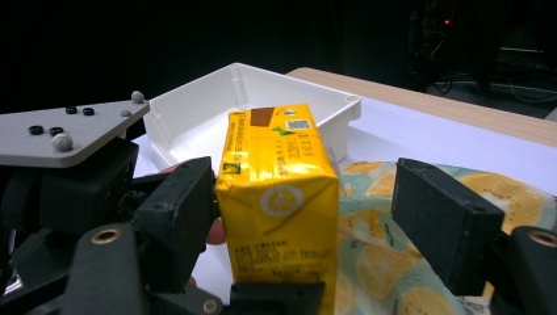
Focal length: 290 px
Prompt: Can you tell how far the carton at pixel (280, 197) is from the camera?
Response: Around 0.093 m

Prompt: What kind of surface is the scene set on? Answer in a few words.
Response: a white-topped table

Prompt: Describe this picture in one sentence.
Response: A yellow carton stands between the dark jaws of a gripper, with a white tray behind it and a fruit-patterned cloth to the right.

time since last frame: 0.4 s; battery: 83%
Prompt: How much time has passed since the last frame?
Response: 0.4 s have passed since the last frame.

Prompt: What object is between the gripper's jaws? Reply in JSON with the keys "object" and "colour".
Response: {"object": "carton", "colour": "yellow"}

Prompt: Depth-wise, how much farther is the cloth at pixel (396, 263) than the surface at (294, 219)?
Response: Around 0.122 m

